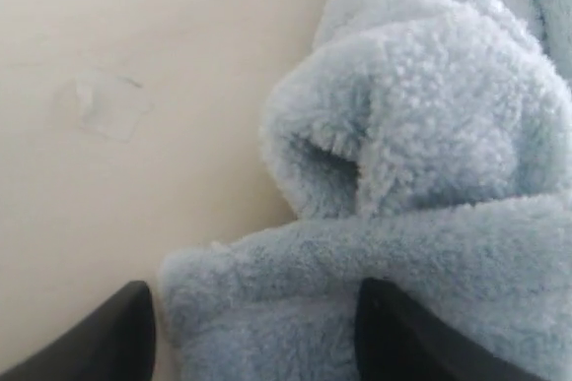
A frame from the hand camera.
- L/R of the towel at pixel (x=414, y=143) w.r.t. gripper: Right.
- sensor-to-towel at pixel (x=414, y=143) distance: 9 cm.
